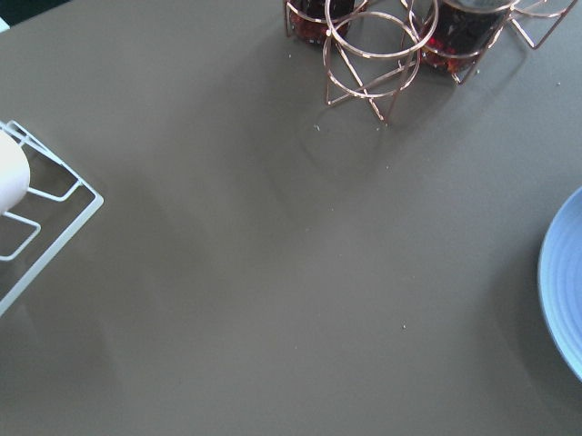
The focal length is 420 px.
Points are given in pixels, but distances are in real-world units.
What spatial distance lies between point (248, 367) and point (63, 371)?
0.559 feet

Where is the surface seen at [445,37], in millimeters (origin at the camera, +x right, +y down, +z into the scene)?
(139, -166, 382)

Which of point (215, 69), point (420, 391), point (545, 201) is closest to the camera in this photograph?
point (420, 391)

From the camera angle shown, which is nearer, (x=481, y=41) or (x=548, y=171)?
(x=481, y=41)

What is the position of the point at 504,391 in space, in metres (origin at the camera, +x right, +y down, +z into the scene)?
(0.184, 0.148, 0.365)

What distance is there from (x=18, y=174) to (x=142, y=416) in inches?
9.27

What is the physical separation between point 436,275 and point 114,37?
420 millimetres

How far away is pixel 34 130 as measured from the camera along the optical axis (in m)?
0.441

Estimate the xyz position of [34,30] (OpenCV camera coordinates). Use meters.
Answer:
(-0.287, -0.212, 0.468)

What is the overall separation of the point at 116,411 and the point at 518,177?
0.432 meters

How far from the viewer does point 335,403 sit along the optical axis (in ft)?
1.209

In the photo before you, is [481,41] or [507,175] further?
[507,175]

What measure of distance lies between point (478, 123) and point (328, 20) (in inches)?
7.74

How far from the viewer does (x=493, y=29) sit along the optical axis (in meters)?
0.361

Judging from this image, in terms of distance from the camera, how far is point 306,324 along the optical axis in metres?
0.385

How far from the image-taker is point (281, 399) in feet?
1.218

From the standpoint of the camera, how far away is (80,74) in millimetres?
454

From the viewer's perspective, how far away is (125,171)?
1.401ft

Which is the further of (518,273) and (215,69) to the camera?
(215,69)

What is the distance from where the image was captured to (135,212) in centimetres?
41.7

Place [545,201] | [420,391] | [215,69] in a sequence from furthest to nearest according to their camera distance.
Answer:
1. [215,69]
2. [545,201]
3. [420,391]

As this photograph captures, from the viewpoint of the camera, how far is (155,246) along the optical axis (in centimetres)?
40.8

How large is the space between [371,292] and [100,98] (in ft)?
1.124
